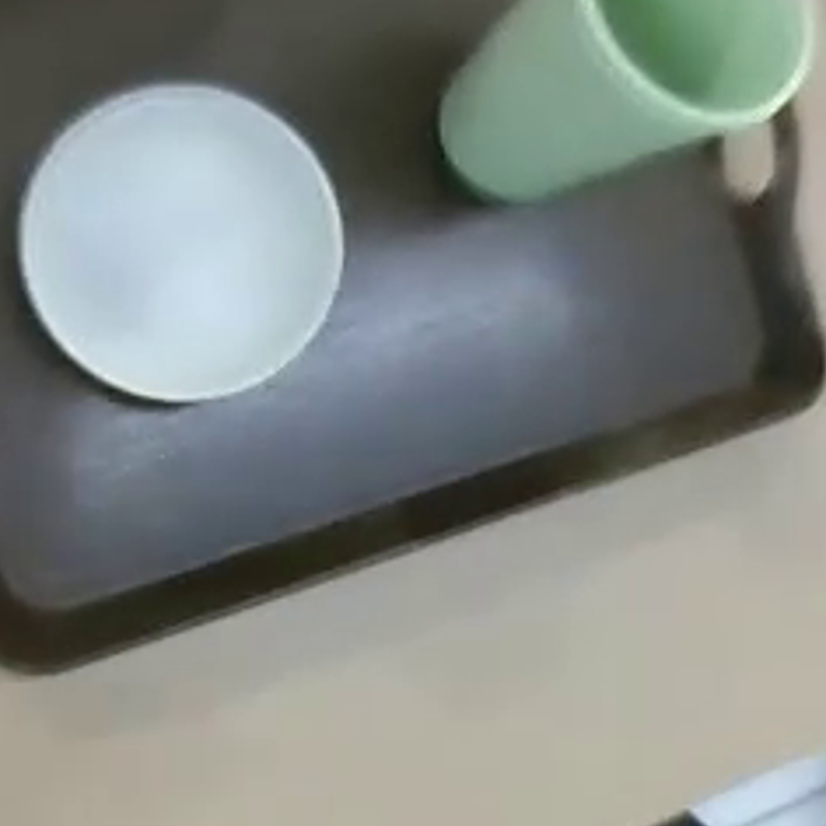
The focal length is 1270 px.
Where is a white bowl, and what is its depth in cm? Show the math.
Pixel: (183, 218)
Endpoints: (19, 243), (341, 243)
Size in the image = 341 - 19 = 322 px
True size ~ 11.9 cm
Depth = focal length * true size / size in the image = 1270 * 11.9 / 322 = 46.9 cm
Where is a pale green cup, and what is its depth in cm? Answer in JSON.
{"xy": [663, 33], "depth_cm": 44.8}
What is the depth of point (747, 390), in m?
0.568
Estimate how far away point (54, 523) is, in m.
0.486
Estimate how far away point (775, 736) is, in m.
0.579
